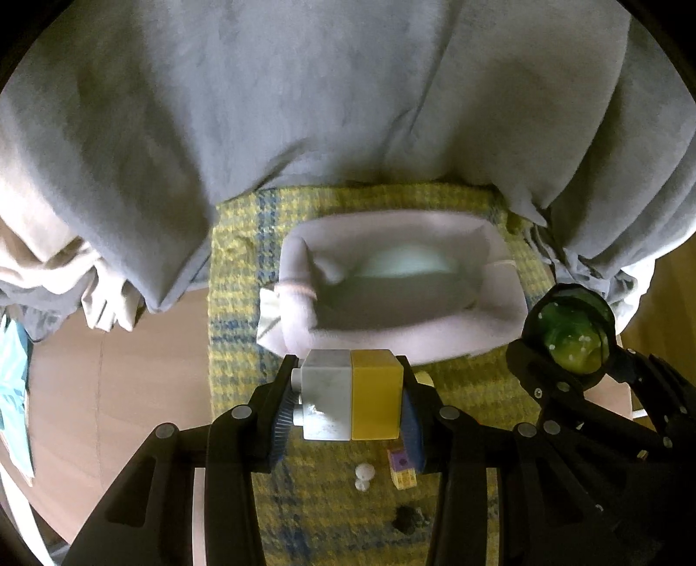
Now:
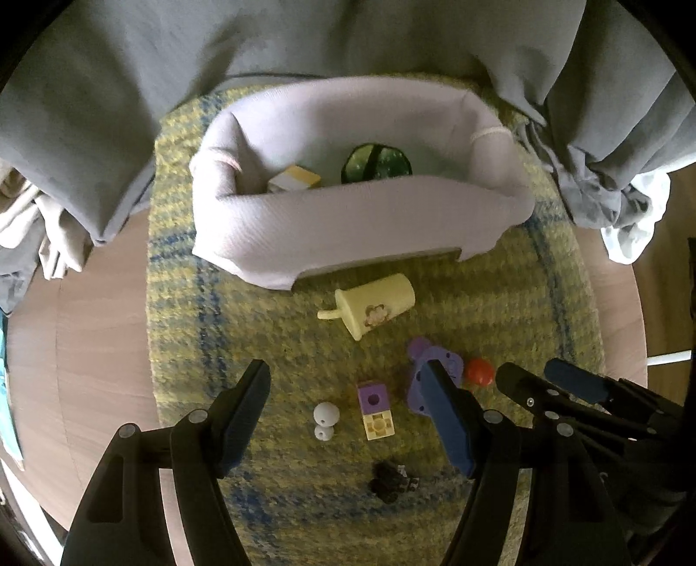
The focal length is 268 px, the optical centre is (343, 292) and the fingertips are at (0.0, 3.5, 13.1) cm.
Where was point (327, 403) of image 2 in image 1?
[366, 464]
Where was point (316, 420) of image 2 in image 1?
[357, 476]
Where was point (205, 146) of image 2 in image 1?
[286, 275]
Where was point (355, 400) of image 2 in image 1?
[386, 461]
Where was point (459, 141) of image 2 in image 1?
[475, 264]
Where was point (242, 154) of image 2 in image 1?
[312, 279]
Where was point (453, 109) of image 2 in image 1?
[472, 237]
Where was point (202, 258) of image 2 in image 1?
[264, 347]
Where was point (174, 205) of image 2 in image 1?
[234, 293]
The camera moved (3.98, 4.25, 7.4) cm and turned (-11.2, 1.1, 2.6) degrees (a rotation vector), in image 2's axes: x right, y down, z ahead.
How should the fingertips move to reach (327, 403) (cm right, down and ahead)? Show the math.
Same point in image 1: (366, 464)
Lens distortion: too large to triangulate
Depth by eye ≈ 20.3 cm
Right of the camera ≈ -1.3 cm
Down from the camera ≈ 9.0 cm
Offset = (right, down, depth) - fingertips = (-1.3, 9.0, 20.3) - (0.0, 3.5, 13.1) = (-1.3, 5.5, 7.2) cm
Between the fingers? no
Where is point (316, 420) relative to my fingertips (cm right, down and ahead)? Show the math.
Same point in image 1: (357, 476)
Lens distortion: too large to triangulate
Depth by eye ≈ 19.9 cm
Right of the camera ≈ -2.2 cm
Down from the camera ≈ 10.4 cm
Offset = (right, down, depth) - fingertips = (-2.2, 10.4, 19.9) - (0.0, 3.5, 13.1) = (-2.2, 6.9, 6.8) cm
Between the fingers? no
